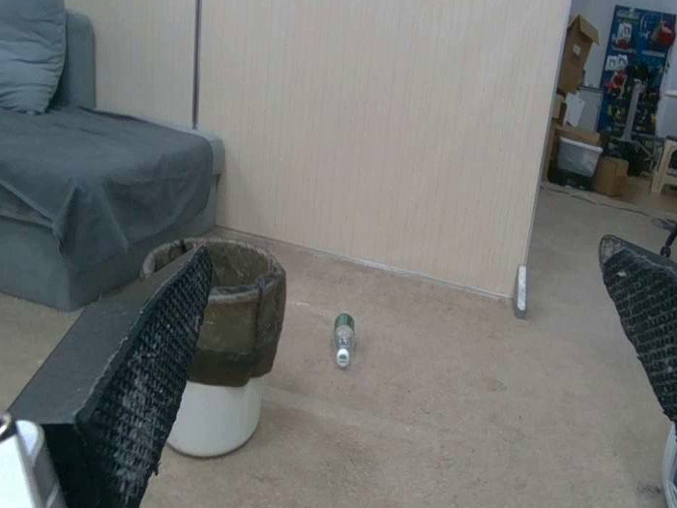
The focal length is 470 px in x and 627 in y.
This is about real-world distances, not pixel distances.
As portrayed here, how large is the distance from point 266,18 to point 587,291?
4.986 ft

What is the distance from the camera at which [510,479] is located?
929 millimetres

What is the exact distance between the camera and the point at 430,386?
46.33 inches

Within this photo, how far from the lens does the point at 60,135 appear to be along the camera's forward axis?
55.53 inches

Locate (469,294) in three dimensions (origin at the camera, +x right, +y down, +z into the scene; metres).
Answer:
(0.481, 0.112, 1.693)

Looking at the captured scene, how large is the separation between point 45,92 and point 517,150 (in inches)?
64.57

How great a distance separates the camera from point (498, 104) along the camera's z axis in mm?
1583

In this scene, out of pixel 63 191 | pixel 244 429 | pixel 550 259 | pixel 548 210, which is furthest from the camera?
pixel 548 210

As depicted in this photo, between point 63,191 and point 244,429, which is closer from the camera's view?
point 244,429

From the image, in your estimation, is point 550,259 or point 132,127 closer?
point 132,127

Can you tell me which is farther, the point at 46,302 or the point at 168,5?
the point at 168,5

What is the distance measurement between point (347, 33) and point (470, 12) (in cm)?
42.5

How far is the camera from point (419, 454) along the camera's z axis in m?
0.967

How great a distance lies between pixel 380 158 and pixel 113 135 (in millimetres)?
887

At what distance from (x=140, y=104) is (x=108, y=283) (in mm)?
783

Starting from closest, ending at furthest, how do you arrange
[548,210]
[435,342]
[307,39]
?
1. [435,342]
2. [307,39]
3. [548,210]

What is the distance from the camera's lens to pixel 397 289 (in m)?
1.654

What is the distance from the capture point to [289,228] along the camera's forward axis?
188.5 cm

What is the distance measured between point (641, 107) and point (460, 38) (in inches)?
199.39

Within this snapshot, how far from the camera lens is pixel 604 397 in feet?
4.077

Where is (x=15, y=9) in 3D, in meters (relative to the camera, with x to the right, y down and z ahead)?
(-1.112, -0.637, 1.695)

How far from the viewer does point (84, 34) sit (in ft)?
6.113

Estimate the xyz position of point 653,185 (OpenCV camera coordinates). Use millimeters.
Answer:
(2910, -474, 4159)
